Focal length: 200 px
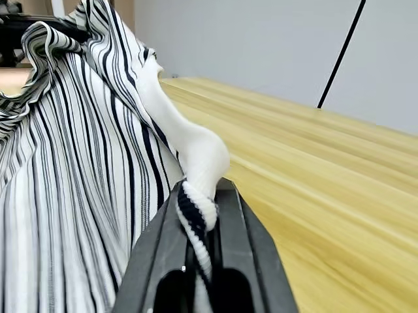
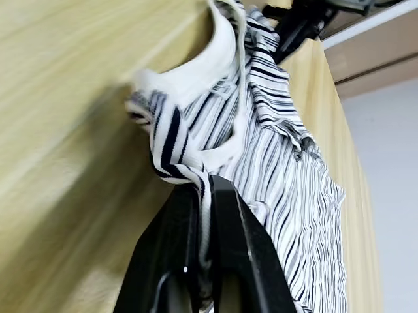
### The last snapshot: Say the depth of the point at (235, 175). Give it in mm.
162 mm

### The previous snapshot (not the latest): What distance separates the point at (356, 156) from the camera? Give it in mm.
417 mm

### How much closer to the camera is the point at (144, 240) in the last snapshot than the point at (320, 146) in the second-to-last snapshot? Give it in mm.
381 mm

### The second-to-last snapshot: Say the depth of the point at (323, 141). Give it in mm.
468 mm

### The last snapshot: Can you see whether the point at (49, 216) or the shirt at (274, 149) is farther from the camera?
the shirt at (274, 149)

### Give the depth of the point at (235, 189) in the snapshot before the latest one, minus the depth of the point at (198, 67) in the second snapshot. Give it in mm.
-79 mm

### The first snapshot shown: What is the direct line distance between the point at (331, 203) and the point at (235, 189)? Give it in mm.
266 mm

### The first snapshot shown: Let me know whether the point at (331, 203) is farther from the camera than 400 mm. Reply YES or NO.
NO

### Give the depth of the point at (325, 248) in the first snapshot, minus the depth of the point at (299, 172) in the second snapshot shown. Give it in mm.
-41 mm

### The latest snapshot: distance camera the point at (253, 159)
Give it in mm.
186 mm

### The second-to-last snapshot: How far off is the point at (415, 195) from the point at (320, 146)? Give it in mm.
178 mm

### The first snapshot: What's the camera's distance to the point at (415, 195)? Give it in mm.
319 mm

